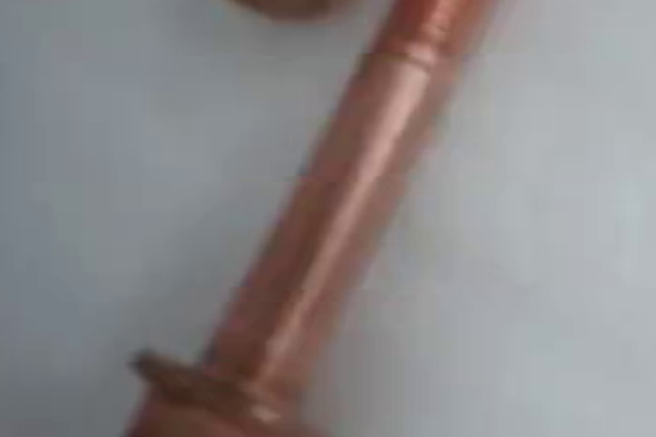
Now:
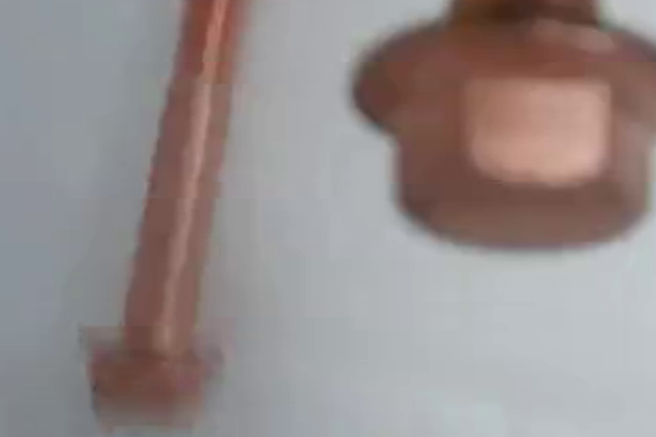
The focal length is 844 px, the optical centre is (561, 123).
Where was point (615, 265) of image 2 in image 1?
out of view
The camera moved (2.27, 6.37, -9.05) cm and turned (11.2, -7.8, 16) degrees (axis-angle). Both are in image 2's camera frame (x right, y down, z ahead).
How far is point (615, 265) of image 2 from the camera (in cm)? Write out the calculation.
In image 1: out of view, so can't triangulate
Depth ~ 26.5 cm
